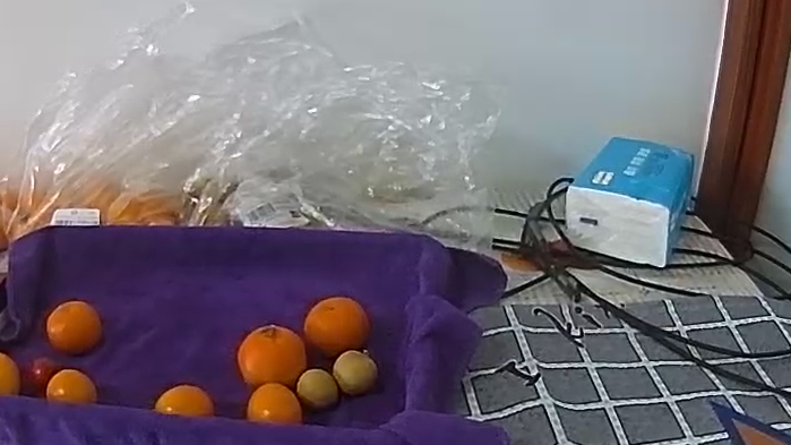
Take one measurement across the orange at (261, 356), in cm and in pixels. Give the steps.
Real span: about 4.2 cm
Opposite edges: (237, 357), (306, 355)
Apparent span = sqrt((306 - 237)^2 + (357 - 355)^2) = 69 px
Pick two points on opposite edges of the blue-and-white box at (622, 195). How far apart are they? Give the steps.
Real span: about 9.4 cm
Opposite edges: (573, 182), (684, 213)
Apparent span = sqrt((684 - 573)^2 + (213 - 182)^2) = 115 px
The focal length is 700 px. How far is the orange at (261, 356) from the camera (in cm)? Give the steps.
Depth = focal length * real span / apparent span = 700 * 4.2 / 69 = 42.6 cm
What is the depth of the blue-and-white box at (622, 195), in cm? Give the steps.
Depth = focal length * real span / apparent span = 700 * 9.4 / 115 = 57.2 cm
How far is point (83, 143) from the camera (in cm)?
55.5
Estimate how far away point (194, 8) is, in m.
0.550
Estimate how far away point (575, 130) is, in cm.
67.3
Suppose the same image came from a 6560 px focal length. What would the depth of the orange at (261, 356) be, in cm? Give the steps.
Depth = focal length * real span / apparent span = 6560 * 4.2 / 69 = 399.3 cm
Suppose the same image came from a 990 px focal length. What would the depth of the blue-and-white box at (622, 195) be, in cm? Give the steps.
Depth = focal length * real span / apparent span = 990 * 9.4 / 115 = 80.9 cm
